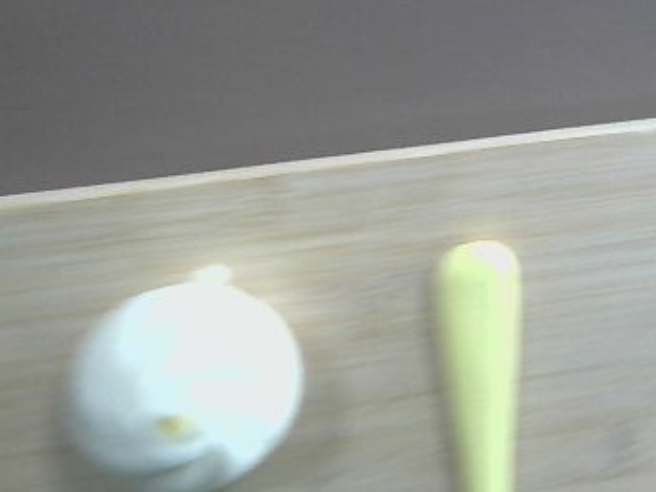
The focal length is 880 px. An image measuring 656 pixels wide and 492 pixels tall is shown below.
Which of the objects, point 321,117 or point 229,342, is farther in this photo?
point 321,117

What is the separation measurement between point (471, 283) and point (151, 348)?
0.094 m

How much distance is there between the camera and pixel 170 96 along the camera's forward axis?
0.886 feet

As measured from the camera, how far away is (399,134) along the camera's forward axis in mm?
276

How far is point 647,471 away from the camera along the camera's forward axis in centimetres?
28.3

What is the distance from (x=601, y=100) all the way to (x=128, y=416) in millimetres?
172

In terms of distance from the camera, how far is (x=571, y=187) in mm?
267

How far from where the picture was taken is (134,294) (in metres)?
0.263

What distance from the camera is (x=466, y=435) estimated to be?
10.73 inches

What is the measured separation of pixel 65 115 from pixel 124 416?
3.69 inches

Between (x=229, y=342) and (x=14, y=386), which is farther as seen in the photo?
(x=14, y=386)

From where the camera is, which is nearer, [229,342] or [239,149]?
[229,342]

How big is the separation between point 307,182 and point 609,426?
4.88 inches

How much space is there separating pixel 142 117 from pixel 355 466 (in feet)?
0.411

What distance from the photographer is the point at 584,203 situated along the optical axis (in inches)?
10.54

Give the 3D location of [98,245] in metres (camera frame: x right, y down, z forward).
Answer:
(-0.066, 0.000, 0.260)

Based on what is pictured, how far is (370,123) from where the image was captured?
275 millimetres

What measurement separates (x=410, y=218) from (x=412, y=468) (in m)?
0.079

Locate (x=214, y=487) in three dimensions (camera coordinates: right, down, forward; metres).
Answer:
(-0.031, 0.067, 0.249)

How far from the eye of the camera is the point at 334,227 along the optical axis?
264 millimetres

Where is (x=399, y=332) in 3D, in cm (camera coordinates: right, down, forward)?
(2.2, 2.6, 27.0)
